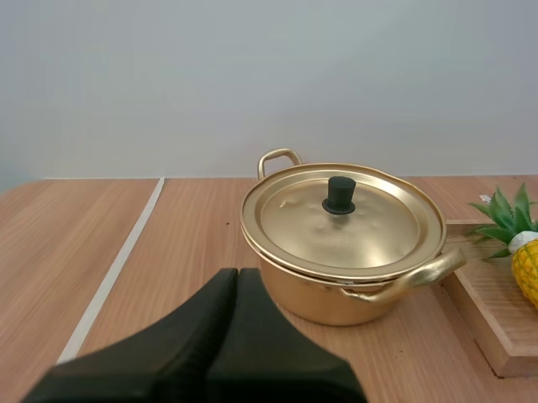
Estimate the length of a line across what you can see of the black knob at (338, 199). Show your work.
Real span ~ 3.2 cm
Edges: (338, 215), (339, 176)
Apparent span = sqrt((339 - 338)**2 + (215 - 176)**2) = 39 px
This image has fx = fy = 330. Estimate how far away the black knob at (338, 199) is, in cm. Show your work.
Depth = focal length * real span / apparent span = 330 * 3.2 / 39 = 27.1 cm
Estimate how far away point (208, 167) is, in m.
0.486
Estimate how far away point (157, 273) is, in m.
0.323
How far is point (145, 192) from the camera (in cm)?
45.6
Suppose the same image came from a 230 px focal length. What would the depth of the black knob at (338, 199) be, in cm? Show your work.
Depth = focal length * real span / apparent span = 230 * 3.2 / 39 = 18.9 cm
